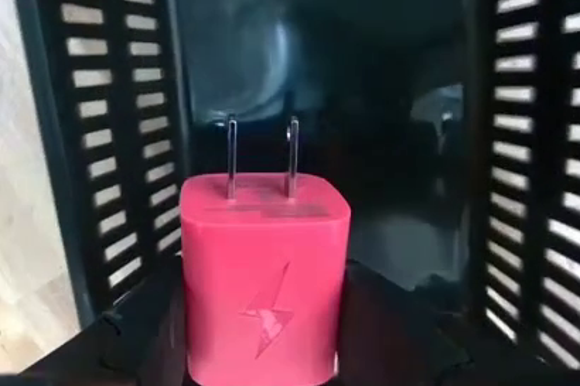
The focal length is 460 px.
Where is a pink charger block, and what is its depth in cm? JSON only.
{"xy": [265, 241], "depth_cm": 8.6}
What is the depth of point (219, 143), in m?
0.144
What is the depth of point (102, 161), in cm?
11.6
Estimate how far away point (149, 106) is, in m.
0.132
